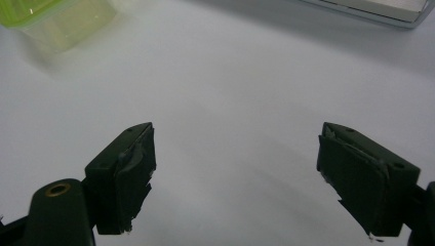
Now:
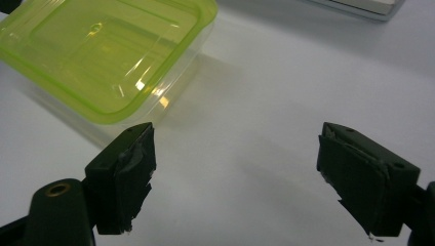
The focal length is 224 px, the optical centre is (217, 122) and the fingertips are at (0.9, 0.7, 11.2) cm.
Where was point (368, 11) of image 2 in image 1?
[392, 18]
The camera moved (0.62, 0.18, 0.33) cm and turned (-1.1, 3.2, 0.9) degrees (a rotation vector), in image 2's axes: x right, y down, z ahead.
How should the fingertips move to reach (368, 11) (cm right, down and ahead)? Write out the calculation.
In image 1: (392, 18)
Lens distortion: small
Corrected for the turn = (392, 18) rotated by (1.1, -3.2, -0.9) degrees = (373, 14)
Disparity in x = 373 - 368 = 5 px, too small to triangulate
Depth by eye ≈ 18.8 cm
Right of the camera ≈ 12.9 cm
Down from the camera ≈ -9.4 cm
From the fingertips = (right, down, depth) - fingertips = (12.9, -9.4, 18.8) - (0.9, 0.7, 11.2) = (12.0, -10.1, 7.6) cm
Between the fingers? no
